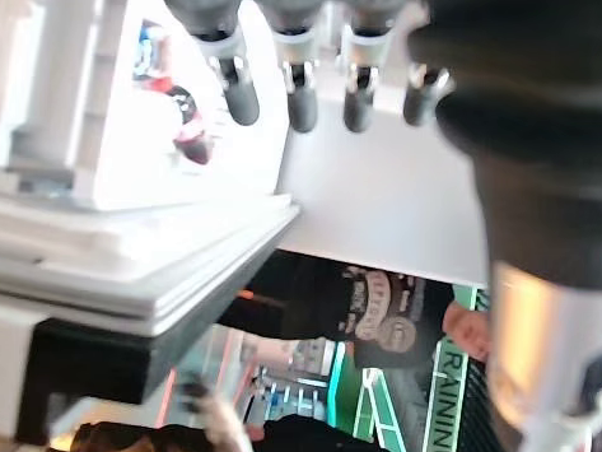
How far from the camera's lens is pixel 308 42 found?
15.3 cm

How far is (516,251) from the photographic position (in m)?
0.075

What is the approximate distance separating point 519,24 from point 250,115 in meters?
0.142

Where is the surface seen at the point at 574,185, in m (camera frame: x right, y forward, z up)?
(0.042, 0.057, 0.006)

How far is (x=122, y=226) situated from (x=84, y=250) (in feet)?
0.096

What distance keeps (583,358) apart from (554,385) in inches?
0.50

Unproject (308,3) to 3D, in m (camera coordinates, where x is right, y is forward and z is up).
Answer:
(0.002, 0.089, 0.048)

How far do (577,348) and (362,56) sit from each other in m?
0.122

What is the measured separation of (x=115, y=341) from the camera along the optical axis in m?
0.116

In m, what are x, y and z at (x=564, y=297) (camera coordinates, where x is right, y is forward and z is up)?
(0.053, 0.075, -0.014)

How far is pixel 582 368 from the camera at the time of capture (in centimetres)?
8.6

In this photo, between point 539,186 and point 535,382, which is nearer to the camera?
point 539,186

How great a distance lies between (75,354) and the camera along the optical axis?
11.5 centimetres

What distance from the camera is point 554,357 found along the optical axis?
3.42 inches

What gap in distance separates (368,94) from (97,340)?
141 mm

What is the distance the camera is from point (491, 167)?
6.5 cm

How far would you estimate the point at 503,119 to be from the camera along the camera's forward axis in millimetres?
60

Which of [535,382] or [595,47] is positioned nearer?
[595,47]

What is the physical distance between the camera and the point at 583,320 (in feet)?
0.253

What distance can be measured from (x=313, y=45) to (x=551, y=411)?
14.7 centimetres

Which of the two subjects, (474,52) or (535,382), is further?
(535,382)
